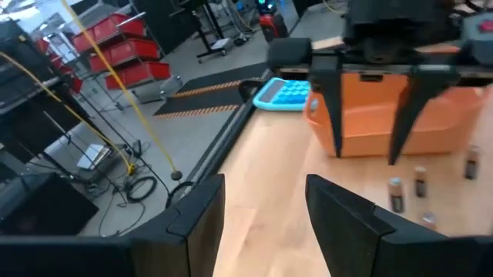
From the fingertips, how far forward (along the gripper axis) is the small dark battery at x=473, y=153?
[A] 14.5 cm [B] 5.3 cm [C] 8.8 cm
A
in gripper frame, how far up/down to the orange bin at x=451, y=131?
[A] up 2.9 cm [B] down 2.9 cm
B
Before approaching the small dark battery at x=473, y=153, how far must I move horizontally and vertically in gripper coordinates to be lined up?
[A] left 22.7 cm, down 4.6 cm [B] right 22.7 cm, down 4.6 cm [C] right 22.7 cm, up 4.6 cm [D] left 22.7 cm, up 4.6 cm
B
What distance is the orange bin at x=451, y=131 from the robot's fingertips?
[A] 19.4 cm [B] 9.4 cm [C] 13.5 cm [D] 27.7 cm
D
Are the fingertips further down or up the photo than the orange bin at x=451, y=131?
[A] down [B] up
A
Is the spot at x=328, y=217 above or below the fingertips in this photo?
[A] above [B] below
B
